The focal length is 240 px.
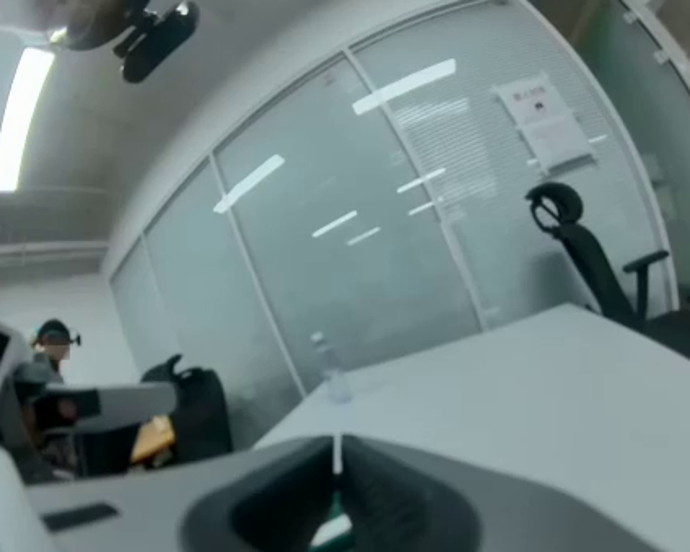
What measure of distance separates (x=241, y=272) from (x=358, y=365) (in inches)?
37.14

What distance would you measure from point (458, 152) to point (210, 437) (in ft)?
5.10

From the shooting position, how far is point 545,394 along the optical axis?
33.7cm

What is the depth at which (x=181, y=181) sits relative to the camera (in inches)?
67.11

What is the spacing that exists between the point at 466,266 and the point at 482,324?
0.917ft

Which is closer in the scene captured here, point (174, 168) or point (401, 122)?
point (401, 122)

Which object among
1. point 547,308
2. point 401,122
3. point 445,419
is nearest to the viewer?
point 445,419

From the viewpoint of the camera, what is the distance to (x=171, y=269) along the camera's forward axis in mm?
1812

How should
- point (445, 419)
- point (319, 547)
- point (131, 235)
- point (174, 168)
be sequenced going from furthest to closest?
point (131, 235) > point (174, 168) > point (445, 419) > point (319, 547)

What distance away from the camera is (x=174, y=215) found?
5.820 feet

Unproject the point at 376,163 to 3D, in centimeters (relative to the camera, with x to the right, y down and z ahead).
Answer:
(15.7, -56.1, 119.8)

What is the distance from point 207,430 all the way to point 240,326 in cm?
92.8

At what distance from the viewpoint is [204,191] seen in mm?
1635

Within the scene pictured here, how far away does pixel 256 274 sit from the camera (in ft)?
4.85

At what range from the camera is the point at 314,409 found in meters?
0.72

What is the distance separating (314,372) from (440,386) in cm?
95.2

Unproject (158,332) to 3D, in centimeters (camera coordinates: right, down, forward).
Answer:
(-179.6, 48.6, 195.7)

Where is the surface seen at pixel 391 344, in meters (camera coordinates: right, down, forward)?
(0.238, 0.342, 1.195)

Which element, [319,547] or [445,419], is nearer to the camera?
[319,547]

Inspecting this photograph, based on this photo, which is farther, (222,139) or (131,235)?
(131,235)

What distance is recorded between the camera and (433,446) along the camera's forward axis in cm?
34.7

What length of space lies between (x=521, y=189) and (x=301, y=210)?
42.83 inches

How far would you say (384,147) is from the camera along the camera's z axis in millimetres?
1181
